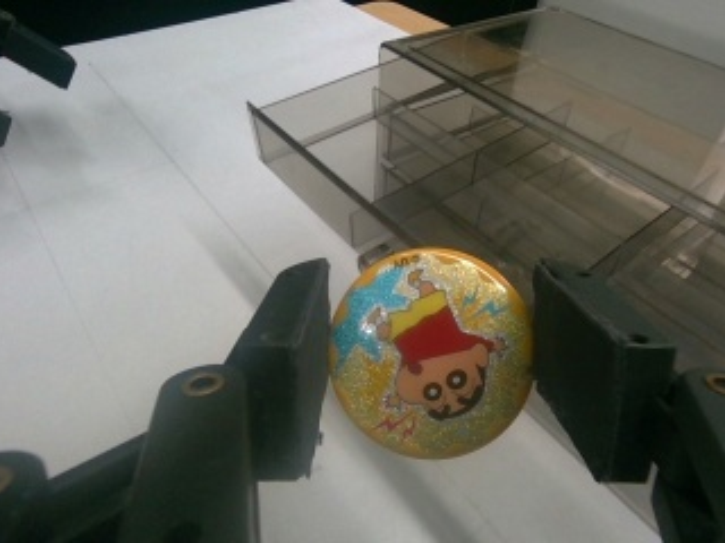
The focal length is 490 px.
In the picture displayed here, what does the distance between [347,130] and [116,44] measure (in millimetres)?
362

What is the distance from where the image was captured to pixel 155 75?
444mm

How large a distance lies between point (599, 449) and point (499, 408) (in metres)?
0.02

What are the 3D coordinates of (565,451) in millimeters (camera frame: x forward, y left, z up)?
(203, -86, -76)

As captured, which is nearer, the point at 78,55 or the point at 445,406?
the point at 445,406

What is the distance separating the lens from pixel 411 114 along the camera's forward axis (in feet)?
0.77

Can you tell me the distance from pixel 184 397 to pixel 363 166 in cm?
21.8

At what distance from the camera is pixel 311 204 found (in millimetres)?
205

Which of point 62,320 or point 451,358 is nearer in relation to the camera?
point 451,358

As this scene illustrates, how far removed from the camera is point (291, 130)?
0.23 m

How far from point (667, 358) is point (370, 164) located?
0.22m

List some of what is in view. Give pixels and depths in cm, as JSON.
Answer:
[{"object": "round gold glitter badge", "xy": [431, 351], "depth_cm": 8.4}]

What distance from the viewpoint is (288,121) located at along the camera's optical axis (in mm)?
221

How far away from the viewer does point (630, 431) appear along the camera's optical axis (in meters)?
0.07

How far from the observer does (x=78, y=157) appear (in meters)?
0.35

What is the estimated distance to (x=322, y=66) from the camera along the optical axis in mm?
463

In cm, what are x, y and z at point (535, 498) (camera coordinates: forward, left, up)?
(19.0, -6.8, -9.0)

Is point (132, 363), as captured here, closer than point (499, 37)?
Yes
